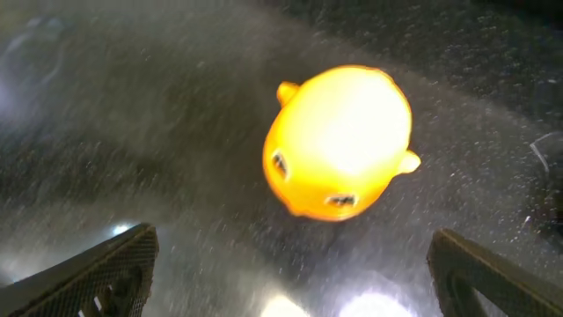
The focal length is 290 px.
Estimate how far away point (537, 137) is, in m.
0.230
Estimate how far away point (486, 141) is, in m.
0.234
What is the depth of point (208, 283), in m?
0.231
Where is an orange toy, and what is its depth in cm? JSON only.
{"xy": [339, 140], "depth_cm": 10.9}
